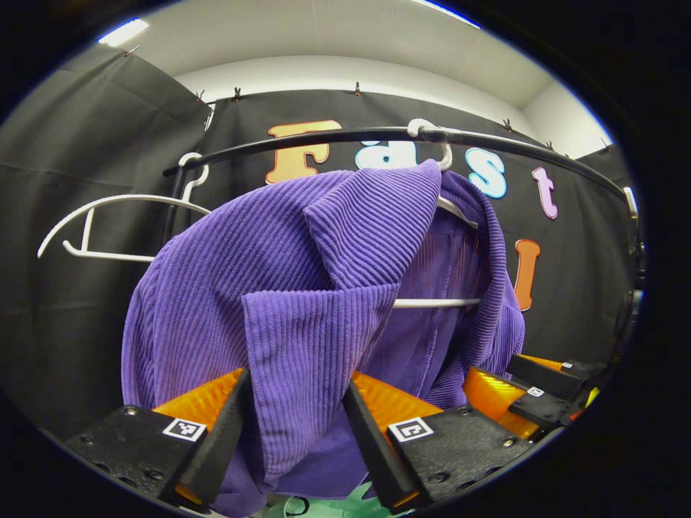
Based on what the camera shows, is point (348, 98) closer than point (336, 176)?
No

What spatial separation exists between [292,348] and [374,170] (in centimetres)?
13.0

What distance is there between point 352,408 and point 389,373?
115 millimetres

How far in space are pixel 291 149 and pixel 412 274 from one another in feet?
2.356

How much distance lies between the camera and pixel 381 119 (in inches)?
28.62

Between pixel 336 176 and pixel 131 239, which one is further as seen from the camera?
pixel 131 239

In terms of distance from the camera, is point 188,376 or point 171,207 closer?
point 188,376

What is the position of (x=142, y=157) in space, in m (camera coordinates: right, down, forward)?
(-0.598, -0.372, 0.434)

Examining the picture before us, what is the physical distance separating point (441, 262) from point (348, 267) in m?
0.135

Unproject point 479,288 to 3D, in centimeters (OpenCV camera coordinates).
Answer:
(14.3, 3.4, 21.2)

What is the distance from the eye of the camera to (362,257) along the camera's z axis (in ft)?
0.383

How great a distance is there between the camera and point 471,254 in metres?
0.215

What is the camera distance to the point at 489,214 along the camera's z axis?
0.184 meters

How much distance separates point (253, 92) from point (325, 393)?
121.5 centimetres

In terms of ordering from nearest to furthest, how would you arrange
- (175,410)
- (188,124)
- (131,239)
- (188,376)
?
(175,410)
(188,376)
(131,239)
(188,124)

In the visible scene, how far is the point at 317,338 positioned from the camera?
10.5 cm

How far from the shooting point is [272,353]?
0.092 metres

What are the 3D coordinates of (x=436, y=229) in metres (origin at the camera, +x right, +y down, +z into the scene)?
(0.087, -0.031, 0.204)

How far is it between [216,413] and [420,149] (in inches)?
35.35

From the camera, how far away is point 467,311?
0.219 metres

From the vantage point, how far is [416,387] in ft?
0.666

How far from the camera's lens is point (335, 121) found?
2.366 ft

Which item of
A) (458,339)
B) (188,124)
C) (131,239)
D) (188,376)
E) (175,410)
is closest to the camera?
(175,410)
